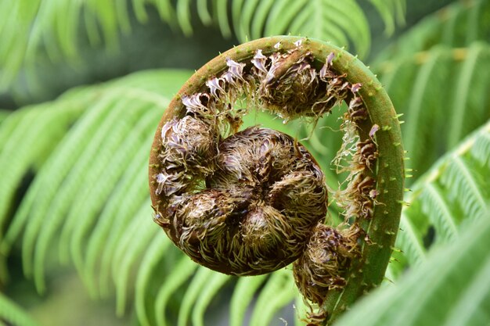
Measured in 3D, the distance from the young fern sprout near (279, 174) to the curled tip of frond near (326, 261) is 44 millimetres.
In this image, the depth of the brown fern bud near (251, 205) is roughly 420 millimetres.
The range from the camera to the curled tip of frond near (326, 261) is 398 millimetres.
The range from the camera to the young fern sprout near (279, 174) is 423 millimetres.
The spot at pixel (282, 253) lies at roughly 412 millimetres from the camera.
